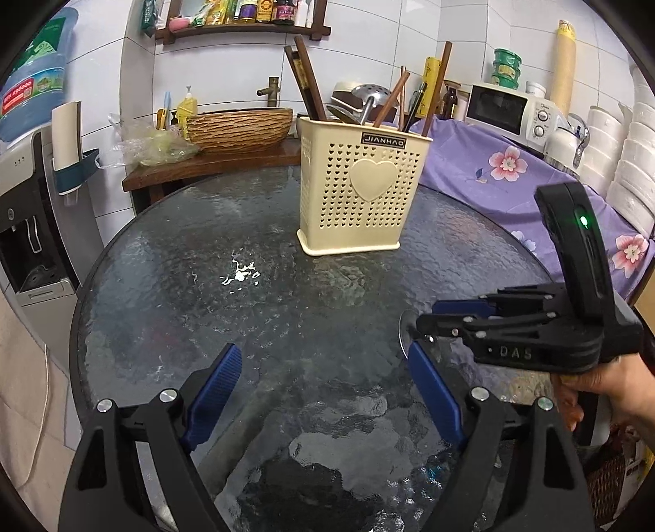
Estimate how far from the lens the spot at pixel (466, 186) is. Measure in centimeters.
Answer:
The depth is 75 cm.
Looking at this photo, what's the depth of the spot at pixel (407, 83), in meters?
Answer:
I'd estimate 1.07 m.
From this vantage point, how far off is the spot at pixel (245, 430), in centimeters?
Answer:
Depth: 14 cm.
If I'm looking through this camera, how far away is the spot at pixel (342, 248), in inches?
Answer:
That's 12 in.
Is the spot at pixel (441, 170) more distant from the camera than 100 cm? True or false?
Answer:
False.
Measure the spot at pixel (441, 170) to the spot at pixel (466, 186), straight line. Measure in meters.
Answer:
0.11 m
